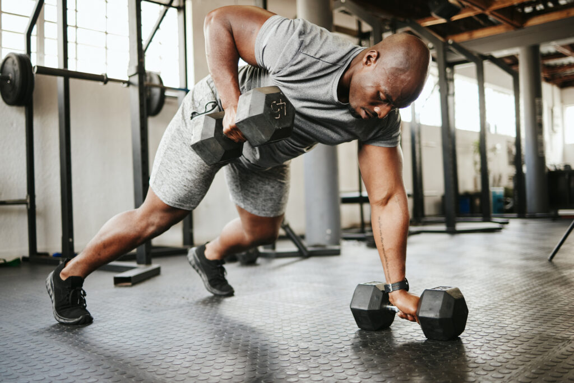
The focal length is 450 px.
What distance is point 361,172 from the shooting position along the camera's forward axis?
1.35 metres

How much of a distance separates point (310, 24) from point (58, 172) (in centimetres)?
301

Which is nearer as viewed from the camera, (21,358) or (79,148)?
(21,358)

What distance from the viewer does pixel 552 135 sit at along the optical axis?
12578 millimetres

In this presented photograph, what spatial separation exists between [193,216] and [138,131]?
5.71 feet

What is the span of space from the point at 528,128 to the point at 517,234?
11.8 ft

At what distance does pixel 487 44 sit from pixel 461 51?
1.84 metres

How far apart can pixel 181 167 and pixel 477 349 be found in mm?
957

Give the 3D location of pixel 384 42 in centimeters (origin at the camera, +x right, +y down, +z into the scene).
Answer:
(24, -36, 108)

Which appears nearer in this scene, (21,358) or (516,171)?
(21,358)

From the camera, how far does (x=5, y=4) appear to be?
137 inches

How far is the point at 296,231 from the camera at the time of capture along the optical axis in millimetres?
5289

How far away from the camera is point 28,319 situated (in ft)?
5.00

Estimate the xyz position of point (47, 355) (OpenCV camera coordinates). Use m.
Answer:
(-0.60, 0.41, 1.11)

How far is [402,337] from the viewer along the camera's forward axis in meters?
1.20

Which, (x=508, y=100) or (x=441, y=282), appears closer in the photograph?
(x=441, y=282)

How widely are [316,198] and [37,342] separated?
8.51 feet

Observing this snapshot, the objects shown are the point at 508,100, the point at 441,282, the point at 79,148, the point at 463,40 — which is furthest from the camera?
the point at 508,100

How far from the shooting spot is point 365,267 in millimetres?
2559

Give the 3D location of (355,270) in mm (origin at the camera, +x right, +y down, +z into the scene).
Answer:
(383, 438, 2488)

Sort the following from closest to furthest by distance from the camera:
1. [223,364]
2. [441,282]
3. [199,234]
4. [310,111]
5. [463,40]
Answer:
[223,364] → [310,111] → [441,282] → [199,234] → [463,40]

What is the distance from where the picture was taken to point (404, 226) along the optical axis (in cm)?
128

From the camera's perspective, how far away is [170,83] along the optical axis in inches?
174
